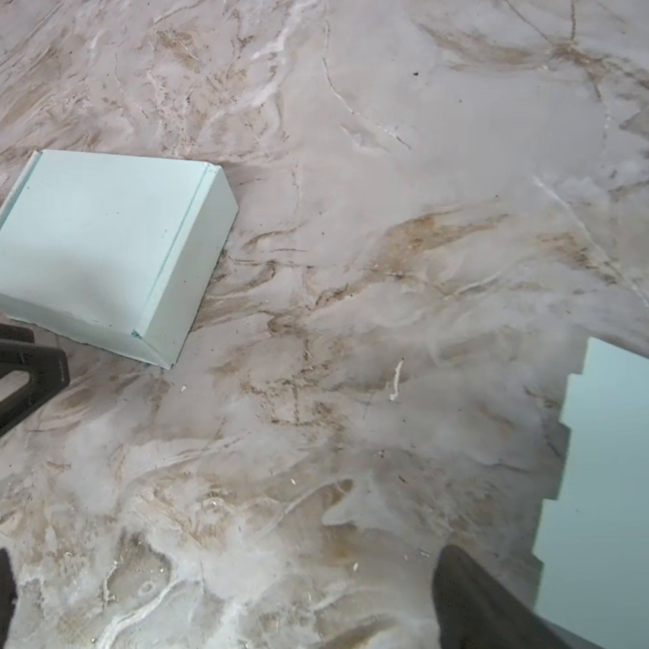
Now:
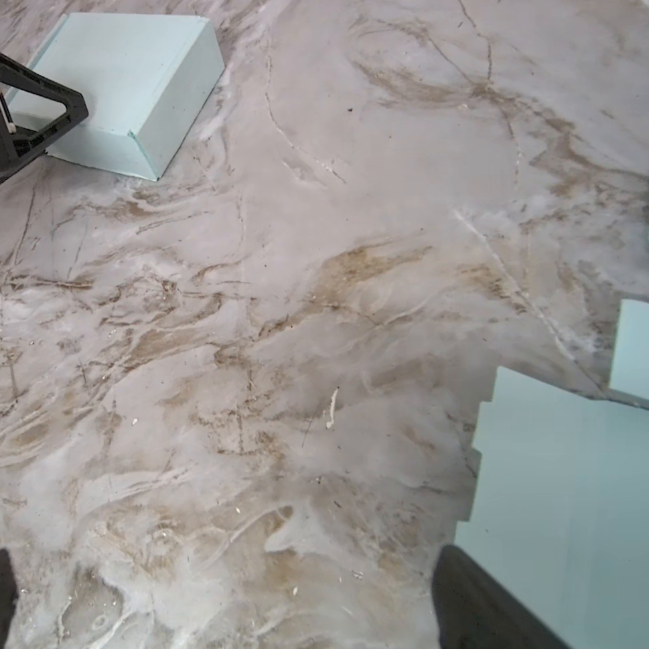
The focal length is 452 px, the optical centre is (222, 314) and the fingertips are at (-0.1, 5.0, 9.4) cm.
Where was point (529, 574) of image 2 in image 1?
[624, 560]
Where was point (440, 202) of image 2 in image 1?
[517, 168]
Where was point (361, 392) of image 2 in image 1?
[428, 364]
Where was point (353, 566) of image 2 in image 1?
[419, 544]
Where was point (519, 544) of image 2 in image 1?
[612, 528]
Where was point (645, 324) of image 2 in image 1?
out of view
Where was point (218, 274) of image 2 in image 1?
[272, 242]
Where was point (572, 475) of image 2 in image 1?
out of view
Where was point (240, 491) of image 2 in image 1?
[295, 462]
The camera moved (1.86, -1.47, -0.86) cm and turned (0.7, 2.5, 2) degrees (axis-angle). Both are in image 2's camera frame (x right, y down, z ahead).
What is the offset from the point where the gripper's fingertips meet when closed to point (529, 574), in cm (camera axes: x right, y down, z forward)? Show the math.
Match in image 1: (624, 560)
Lens distortion: small
Corrected for the turn = (624, 560) rotated by (-0.7, -2.5, -2) degrees = (600, 544)
Shift in x = 600 - 529 = 71 px
Pixels from centre = 600 - 222 = 378 px
Depth = (focal length * move right - pixels from centre * move ahead) / shift = (452 * 1.86 - 378 * (-0.86)) / 71 = (840.72 - (-325.08)) / 71 = 1165.8 / 71 = 16.4 cm
Right of the camera: about 11.2 cm
Down from the camera: about 8.8 cm
From the fingertips = (right, down, depth) - fingertips = (11.2, 8.8, 16.4) - (-0.1, 5.0, 9.4) = (11.3, 3.8, 7.0) cm
If I closed now, would that point be between the fingertips? no
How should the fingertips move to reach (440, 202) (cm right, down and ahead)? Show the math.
Match in image 1: (517, 168)
Lens distortion: small
Corrected for the turn = (517, 168) rotated by (-0.7, -2.5, -2) degrees = (484, 168)
Shift in x = 484 - 440 = 44 px
Pixels from centre = 484 - 222 = 262 px
Depth = (focal length * move right - pixels from centre * move ahead) / shift = (452 * 1.86 - 262 * (-0.86)) / 44 = (840.72 - (-225.32)) / 44 = 1066.04 / 44 = 24.2 cm
Right of the camera: about 11.8 cm
Down from the camera: about -5.6 cm
From the fingertips = (right, down, depth) - fingertips = (11.8, -5.6, 24.2) - (-0.1, 5.0, 9.4) = (11.9, -10.6, 14.8) cm
If I closed now, would that point be between the fingertips? no
